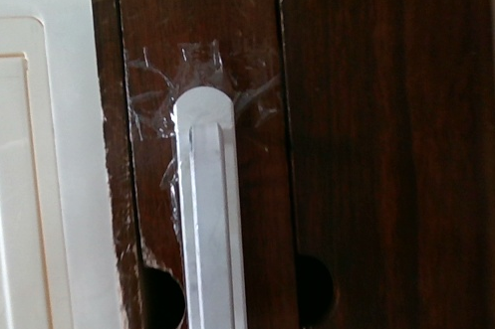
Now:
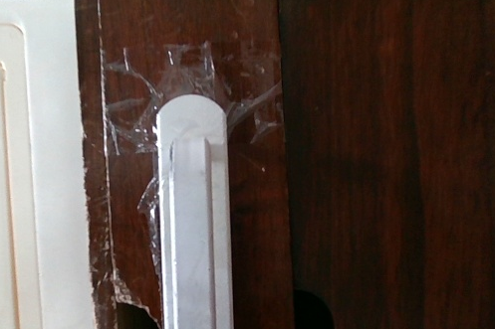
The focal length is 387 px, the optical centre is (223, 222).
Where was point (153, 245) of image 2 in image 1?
[174, 216]
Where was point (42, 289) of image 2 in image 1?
[69, 262]
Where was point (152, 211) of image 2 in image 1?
[172, 187]
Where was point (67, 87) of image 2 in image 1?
[85, 75]
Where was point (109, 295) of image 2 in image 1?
[132, 265]
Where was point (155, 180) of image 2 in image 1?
[175, 161]
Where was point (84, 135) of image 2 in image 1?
[104, 119]
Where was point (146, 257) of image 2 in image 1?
[169, 227]
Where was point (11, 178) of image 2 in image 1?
[36, 160]
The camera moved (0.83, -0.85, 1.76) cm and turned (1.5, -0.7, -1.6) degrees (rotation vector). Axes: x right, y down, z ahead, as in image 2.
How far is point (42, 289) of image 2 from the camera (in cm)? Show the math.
Same point in image 1: (69, 262)
Lens distortion: small
Corrected for the turn = (69, 262) rotated by (-1.5, 0.7, 1.6) degrees = (73, 268)
Disparity in x = 73 − 42 = 31 px
Pixels from centre = 73 − 223 = -150 px
Depth = (focal length × move right − pixels from centre × move ahead) / disparity = (387 × 0.83 − (-150) × 1.76) / 31 = (321.21 − (-264)) / 31 = 585.21 / 31 = 18.9 cm
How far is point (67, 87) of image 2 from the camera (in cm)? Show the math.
Same point in image 1: (85, 75)
Lens distortion: small
Corrected for the turn = (85, 75) rotated by (-1.5, 0.7, 1.6) degrees = (96, 83)
Disparity in x = 96 − 67 = 29 px
Pixels from centre = 96 − 223 = -127 px
Depth = (focal length × move right − pixels from centre × move ahead) / disparity = (387 × 0.83 − (-127) × 1.76) / 29 = (321.21 − (-223.52)) / 29 = 544.73 / 29 = 18.8 cm
